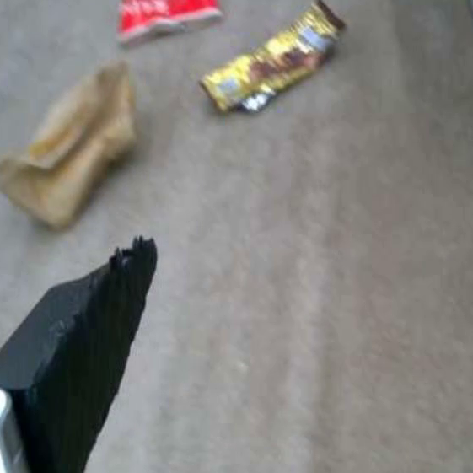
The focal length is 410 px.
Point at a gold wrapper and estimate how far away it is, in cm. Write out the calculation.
Location: (247, 83)
Edges: (215, 104), (340, 19)
Size in pixels = √((340 - 215)² + (104 - 19)²) = 151 px
Physical size ≈ 20.0 cm
Depth = focal length · physical size / size in pixels = 410 · 20.0 / 151 = 54.3 cm
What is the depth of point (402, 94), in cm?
52.6
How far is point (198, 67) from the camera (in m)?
0.610
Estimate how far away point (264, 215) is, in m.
0.453
